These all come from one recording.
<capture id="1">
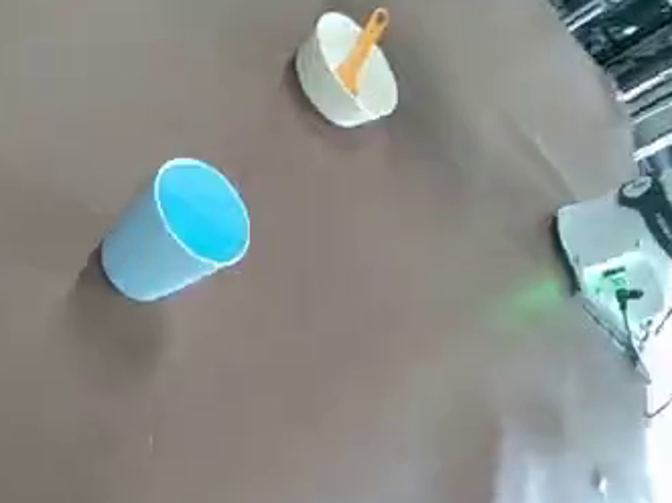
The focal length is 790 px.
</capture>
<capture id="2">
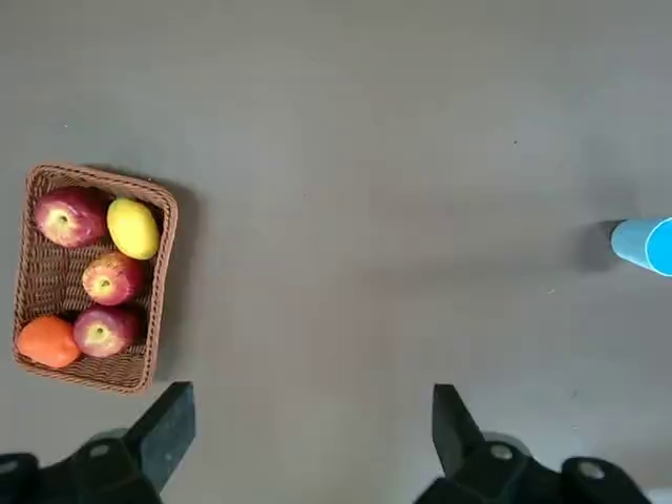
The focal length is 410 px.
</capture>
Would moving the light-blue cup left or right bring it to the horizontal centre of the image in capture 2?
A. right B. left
B
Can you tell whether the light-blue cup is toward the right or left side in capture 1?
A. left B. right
A
